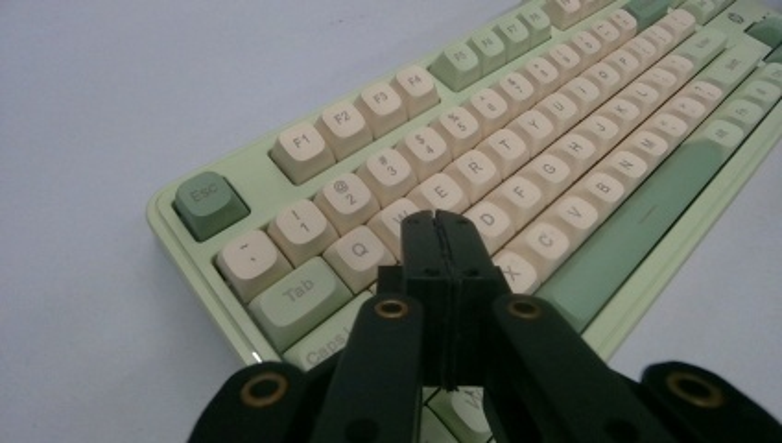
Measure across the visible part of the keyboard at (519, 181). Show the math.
Physical span ≈ 24.6 cm
Edges: (154, 197), (753, 171)
Span in the image = √((753 - 154)² + (197 - 171)²) = 600 px
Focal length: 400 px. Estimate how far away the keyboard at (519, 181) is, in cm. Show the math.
Depth = focal length · physical span / span in the image = 400 · 24.6 / 600 = 16.4 cm
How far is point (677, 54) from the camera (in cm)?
21.0
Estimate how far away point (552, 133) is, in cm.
17.0
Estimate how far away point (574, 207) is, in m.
0.149
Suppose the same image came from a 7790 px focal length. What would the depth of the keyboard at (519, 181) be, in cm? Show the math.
Depth = focal length · physical span / span in the image = 7790 · 24.6 / 600 = 319.4 cm
